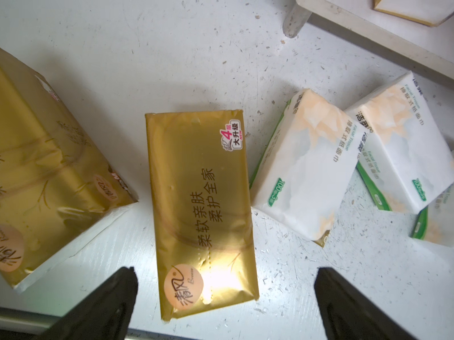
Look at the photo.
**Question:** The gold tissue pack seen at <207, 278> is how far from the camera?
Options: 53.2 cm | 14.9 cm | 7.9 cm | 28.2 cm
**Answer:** 14.9 cm

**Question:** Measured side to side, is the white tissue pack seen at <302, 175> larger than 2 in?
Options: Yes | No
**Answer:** Yes

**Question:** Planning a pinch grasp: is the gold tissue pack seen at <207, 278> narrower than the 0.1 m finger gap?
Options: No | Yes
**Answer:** Yes

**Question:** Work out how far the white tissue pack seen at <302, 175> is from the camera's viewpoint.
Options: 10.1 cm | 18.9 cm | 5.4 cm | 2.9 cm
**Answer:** 18.9 cm

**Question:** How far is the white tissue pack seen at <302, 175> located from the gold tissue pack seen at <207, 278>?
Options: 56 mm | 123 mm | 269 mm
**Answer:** 123 mm

